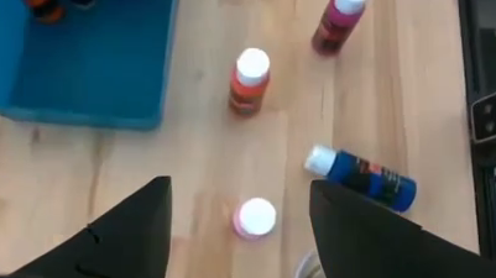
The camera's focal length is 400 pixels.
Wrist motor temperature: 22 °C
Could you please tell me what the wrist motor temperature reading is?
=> The wrist motor temperature reading is 22 °C.
what depth is the pink bottle located at 256,219 at
[centimetres] Return JSON.
=> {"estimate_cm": 29.2}
what in-plane offset gets the end effector aligned with the pink bottle located at 256,219 in the wrist cam view
[centimetres] Return JSON. Use signs: + is right and up.
=> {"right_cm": 2.7, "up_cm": -10.9}
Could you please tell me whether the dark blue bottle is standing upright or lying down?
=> Lying on its side
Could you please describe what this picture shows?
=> A wrist or gripper camera looks down on a light wooden surface with several colourful white-capped bottles, a blue bin at the upper left, and two dark gripper fingers at the bottom.
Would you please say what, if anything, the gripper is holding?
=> It doesn't appear to be holding anything
